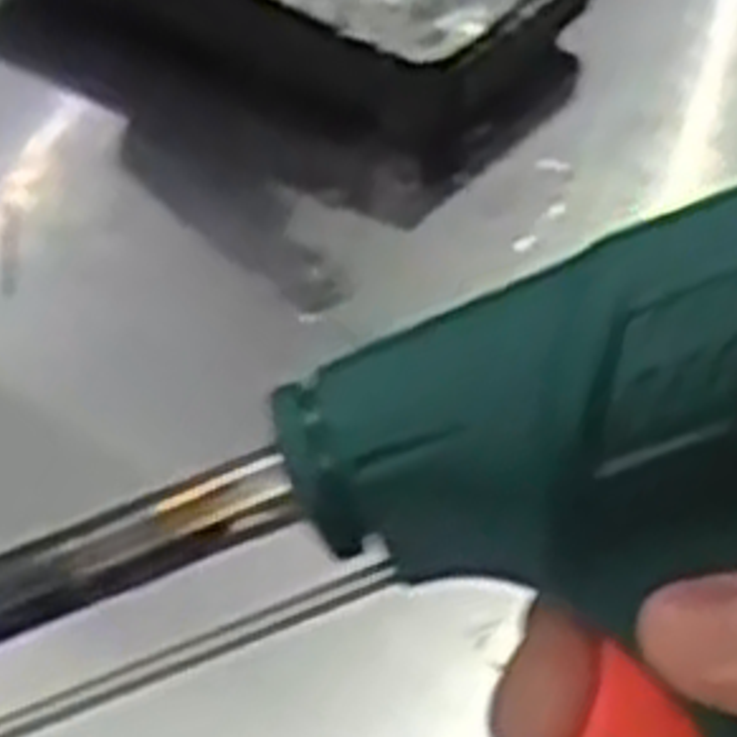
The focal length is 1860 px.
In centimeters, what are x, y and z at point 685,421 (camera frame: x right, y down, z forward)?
(4.2, 0.7, 24.6)

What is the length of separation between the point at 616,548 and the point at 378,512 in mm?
34

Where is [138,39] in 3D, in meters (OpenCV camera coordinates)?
(-0.063, -0.090, 0.526)

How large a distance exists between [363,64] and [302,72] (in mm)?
20

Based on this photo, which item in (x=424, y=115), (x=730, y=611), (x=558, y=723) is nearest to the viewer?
(x=730, y=611)

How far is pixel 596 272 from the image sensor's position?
261 mm

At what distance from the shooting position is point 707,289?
0.810 ft

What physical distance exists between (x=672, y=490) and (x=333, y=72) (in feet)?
0.846

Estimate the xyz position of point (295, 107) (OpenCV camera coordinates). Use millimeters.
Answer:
(-19, -69, 500)

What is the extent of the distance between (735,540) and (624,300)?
0.122 ft

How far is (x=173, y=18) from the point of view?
512 mm

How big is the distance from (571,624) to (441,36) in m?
0.262

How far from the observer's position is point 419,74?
471 mm

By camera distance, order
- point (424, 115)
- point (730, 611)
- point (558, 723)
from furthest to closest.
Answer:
point (424, 115) > point (558, 723) > point (730, 611)

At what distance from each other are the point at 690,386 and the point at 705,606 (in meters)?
0.030

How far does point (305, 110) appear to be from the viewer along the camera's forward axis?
49.8 cm

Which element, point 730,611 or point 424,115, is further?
point 424,115

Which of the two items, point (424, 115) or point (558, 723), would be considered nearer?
point (558, 723)

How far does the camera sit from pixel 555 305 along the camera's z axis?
256 millimetres

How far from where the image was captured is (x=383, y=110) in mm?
483

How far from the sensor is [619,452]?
0.248 meters

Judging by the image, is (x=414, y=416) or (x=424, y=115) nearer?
(x=414, y=416)

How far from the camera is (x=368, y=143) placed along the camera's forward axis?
1.610ft
